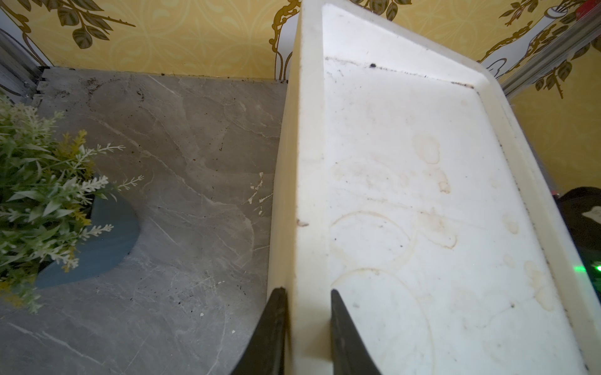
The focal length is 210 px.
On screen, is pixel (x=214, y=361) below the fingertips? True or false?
True.
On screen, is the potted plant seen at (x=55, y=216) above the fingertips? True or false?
True.
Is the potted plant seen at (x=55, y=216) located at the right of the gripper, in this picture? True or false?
False
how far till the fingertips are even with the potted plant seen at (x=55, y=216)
Roughly 7.7 cm.
